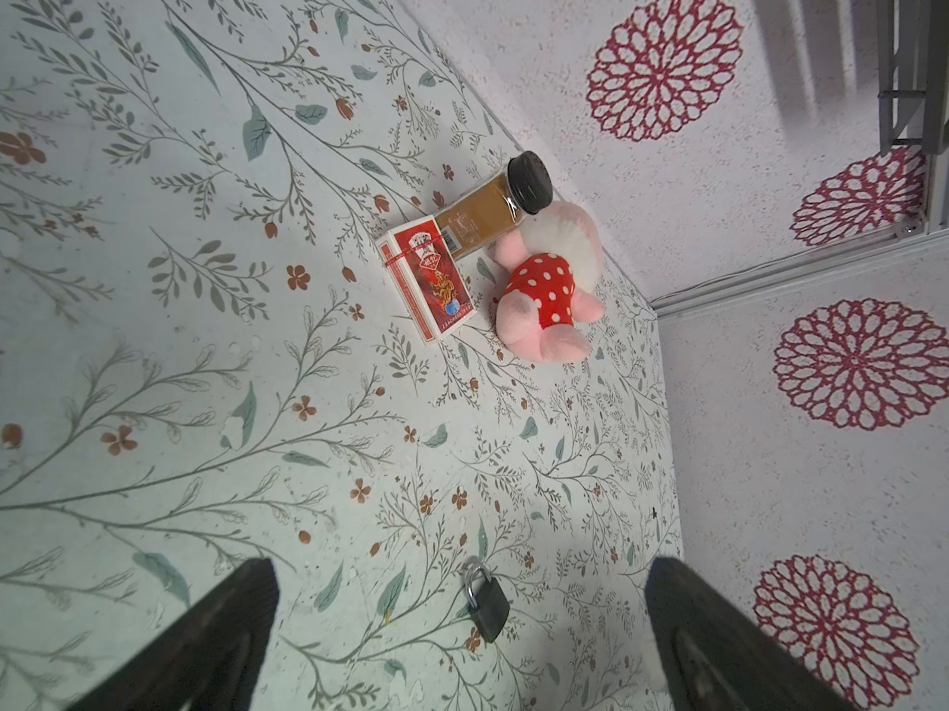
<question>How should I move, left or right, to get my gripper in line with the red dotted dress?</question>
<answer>Right.</answer>
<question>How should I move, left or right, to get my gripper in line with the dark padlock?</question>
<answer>Right.</answer>
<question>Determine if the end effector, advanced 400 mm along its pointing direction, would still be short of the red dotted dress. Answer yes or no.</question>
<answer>No.</answer>
